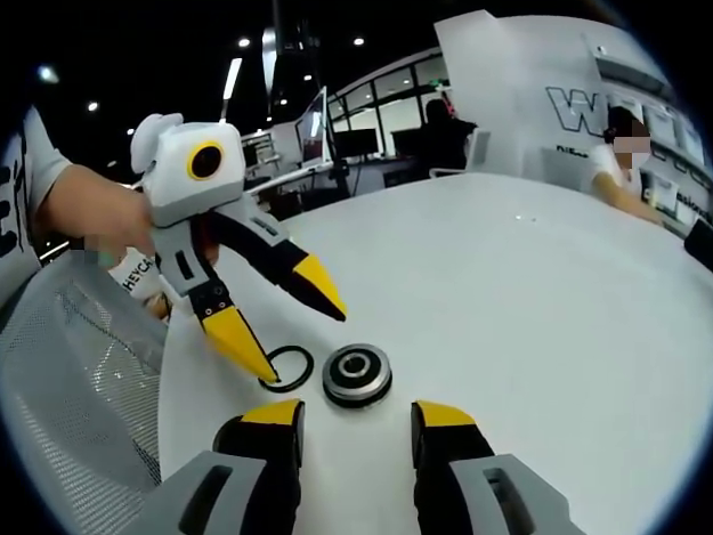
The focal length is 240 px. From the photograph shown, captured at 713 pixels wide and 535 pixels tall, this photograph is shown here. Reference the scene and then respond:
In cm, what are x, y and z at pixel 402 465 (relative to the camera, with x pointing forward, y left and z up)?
(9.1, -2.4, -10.1)

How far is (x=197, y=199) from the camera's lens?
0.458 ft

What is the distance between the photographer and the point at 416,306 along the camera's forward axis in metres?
0.210

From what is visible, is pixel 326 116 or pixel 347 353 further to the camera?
pixel 326 116

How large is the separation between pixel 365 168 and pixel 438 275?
6.329 ft

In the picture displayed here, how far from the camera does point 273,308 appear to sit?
0.804 feet

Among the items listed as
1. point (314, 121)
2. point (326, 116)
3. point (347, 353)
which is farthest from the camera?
point (314, 121)

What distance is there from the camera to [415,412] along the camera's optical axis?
9.3cm

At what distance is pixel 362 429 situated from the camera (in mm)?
116

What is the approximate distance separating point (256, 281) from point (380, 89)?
3.985 m

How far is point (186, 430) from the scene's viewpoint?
0.114 m

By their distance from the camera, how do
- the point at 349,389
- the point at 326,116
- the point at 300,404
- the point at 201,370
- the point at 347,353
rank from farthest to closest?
the point at 326,116 → the point at 201,370 → the point at 347,353 → the point at 349,389 → the point at 300,404

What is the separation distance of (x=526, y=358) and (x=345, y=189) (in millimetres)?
769

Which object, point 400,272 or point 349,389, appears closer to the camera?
point 349,389

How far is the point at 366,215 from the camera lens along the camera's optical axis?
0.507 m

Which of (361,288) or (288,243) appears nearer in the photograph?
(288,243)

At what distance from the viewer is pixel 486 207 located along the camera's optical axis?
45.5cm

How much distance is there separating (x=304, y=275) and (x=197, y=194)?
0.318 feet

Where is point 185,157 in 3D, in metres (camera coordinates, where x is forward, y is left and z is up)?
(0.116, 0.110, 0.073)

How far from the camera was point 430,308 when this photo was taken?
0.667 ft

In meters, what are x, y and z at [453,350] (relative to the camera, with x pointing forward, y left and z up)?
(0.156, -0.070, -0.059)

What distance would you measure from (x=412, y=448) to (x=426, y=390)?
42 millimetres

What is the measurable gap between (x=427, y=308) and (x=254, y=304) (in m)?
0.188
